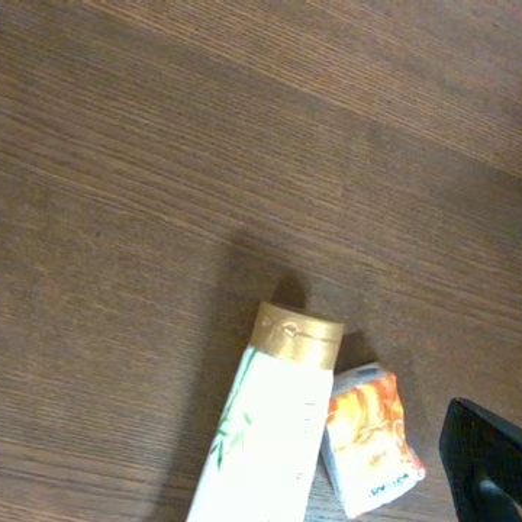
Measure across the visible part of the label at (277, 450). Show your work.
Physical size ≈ 5.4 cm
Endpoints: (217, 433), (315, 462)
Size in pixels = √((315 - 217)² + (462 - 433)²) = 102 px
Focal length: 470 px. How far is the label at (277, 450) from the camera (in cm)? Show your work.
Depth = focal length × physical size / size in pixels = 470 × 5.4 / 102 = 24.9 cm
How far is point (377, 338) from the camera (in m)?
0.298
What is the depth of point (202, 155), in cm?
27.6
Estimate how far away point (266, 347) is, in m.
0.249
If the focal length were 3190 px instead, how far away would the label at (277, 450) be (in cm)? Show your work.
Depth = focal length × physical size / size in pixels = 3190 × 5.4 / 102 = 168.9 cm
